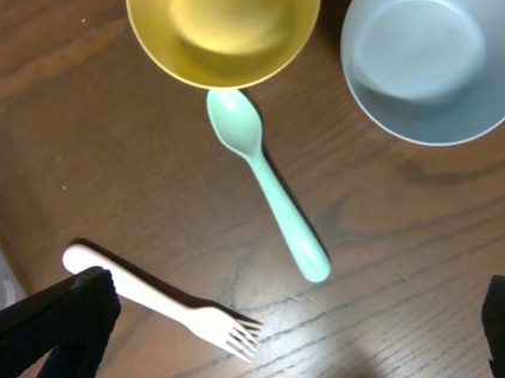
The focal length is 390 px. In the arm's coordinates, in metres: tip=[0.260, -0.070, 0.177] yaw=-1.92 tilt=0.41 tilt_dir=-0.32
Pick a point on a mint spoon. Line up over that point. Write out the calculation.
Mint spoon: at (268, 189)
Spot straight below the gripper: (298, 204)
Error right in the image ~ -0.021 m
Error up in the image ~ 0.011 m
Image right, in the arm's axes = (cos(yaw), sin(yaw)) = (cos(-1.92), sin(-1.92)) = (-0.342, -0.940)
Image up, in the arm's axes = (-sin(yaw), cos(yaw)) = (0.940, -0.342)
Move = error right * image right + error up * image up = -0.021 * (-0.342, -0.940) + 0.011 * (0.940, -0.342) = (0.018, 0.016) m
Target = tip + move = (0.260, -0.070) + (0.018, 0.016) = (0.278, -0.054) m
Length of the move = sqrt(0.018**2 + 0.016**2) = 0.024 m
Lined up before moving (within 0.02 m)? 0.024 >= 0.02, so no
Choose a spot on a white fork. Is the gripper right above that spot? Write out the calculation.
White fork: at (166, 300)
Spot straight below the gripper: (298, 204)
Error right in the image ~ -0.098 m
Error up in the image ~ -0.074 m
Image right, in the arm's axes = (cos(yaw), sin(yaw)) = (cos(-1.92), sin(-1.92)) = (-0.342, -0.940)
Image up, in the arm's axes = (-sin(yaw), cos(yaw)) = (0.940, -0.342)
Move = error right * image right + error up * image up = -0.098 * (-0.342, -0.940) + (-0.074) * (0.940, -0.342) = (-0.036, 0.117) m
Target = tip + move = (0.260, -0.070) + (-0.036, 0.117) = (0.224, 0.047) m
Length of the move = sqrt((-0.036)**2 + 0.117**2) = 0.122 m
Lined up (within 0.02 m)? 0.122 >= 0.02, so no
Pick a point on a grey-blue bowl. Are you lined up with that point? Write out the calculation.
Grey-blue bowl: at (439, 47)
Spot straight below the gripper: (298, 204)
Error right in the image ~ 0.101 m
Error up in the image ~ 0.114 m
Image right, in the arm's axes = (cos(yaw), sin(yaw)) = (cos(-1.92), sin(-1.92)) = (-0.342, -0.940)
Image up, in the arm's axes = (-sin(yaw), cos(yaw)) = (0.940, -0.342)
Move = error right * image right + error up * image up = 0.101 * (-0.342, -0.940) + 0.114 * (0.940, -0.342) = (0.073, -0.134) m
Target = tip + move = (0.260, -0.070) + (0.073, -0.134) = (0.333, -0.204) m
Length of the move = sqrt(0.073**2 + (-0.134)**2) = 0.153 m
Lined up (within 0.02 m)? 0.153 >= 0.02, so no
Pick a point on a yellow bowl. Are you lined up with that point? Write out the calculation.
Yellow bowl: at (224, 13)
Spot straight below the gripper: (298, 204)
Error right in the image ~ -0.054 m
Error up in the image ~ 0.138 m
Image right, in the arm's axes = (cos(yaw), sin(yaw)) = (cos(-1.92), sin(-1.92)) = (-0.342, -0.940)
Image up, in the arm's axes = (-sin(yaw), cos(yaw)) = (0.940, -0.342)
Move = error right * image right + error up * image up = -0.054 * (-0.342, -0.940) + 0.138 * (0.940, -0.342) = (0.148, 0.004) m
Target = tip + move = (0.260, -0.070) + (0.148, 0.004) = (0.408, -0.066) m
Length of the move = sqrt(0.148**2 + 0.004**2) = 0.148 m
Lined up (within 0.02 m)? 0.148 >= 0.02, so no
